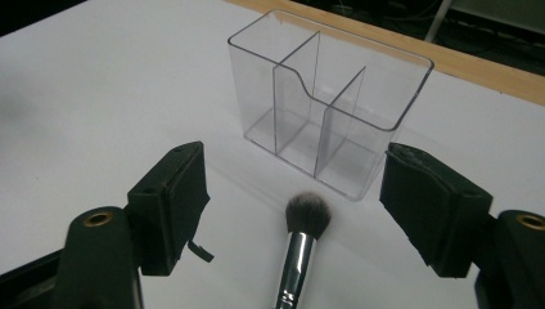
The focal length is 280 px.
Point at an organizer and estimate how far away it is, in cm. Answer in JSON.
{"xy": [328, 84], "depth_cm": 23.9}
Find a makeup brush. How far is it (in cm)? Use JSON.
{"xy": [307, 209], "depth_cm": 20.2}
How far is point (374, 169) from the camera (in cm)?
19.3
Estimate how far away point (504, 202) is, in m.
0.23
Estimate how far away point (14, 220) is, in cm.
22.5
